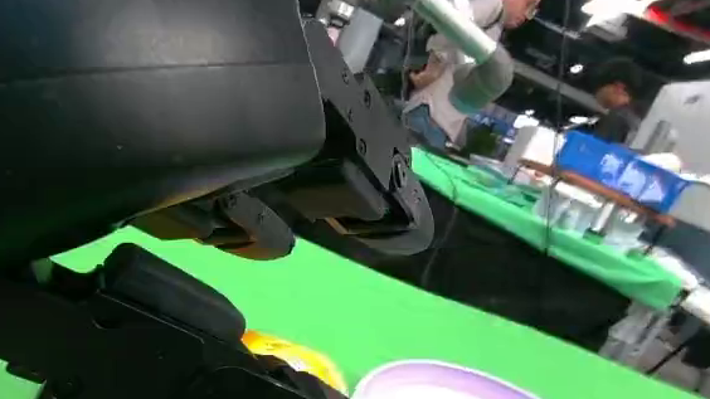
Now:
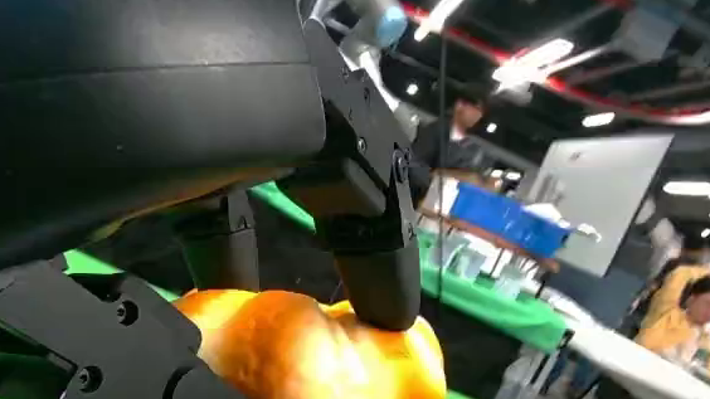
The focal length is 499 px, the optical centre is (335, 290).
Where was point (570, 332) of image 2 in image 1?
[686, 292]
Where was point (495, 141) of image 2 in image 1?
[578, 85]
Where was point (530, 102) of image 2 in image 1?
[624, 38]
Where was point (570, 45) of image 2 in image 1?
out of view
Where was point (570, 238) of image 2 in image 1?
[686, 191]
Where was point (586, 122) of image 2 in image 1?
[688, 59]
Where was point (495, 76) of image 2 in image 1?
[585, 9]
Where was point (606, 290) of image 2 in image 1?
out of view
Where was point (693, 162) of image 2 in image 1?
out of view
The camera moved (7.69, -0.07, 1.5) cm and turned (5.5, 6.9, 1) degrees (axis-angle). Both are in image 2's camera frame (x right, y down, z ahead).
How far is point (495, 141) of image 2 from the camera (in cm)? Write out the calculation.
Same point in image 1: (578, 85)
Lens distortion: small
Corrected for the turn = (578, 85) rotated by (-5.5, -6.9, -1) degrees = (498, 144)
Shift in x = 498 - 495 = 3 px, too small to triangulate
Estimated depth ≈ 551.0 cm
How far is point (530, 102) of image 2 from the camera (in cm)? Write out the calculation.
Same point in image 1: (624, 38)
Lens distortion: small
Corrected for the turn = (624, 38) rotated by (-5.5, -6.9, -1) degrees = (535, 104)
Shift in x = 535 - 530 = 5 px, too small to triangulate
Estimated depth ≈ 537.0 cm
